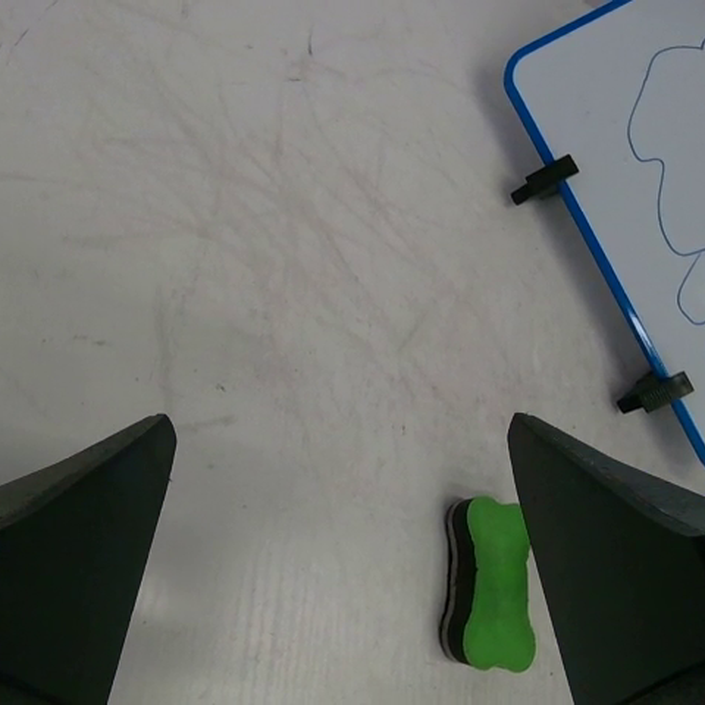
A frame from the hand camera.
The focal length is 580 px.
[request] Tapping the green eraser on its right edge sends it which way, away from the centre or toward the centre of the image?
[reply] toward the centre
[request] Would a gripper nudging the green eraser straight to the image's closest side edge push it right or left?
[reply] right
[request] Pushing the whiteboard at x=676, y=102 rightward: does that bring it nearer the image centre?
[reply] no
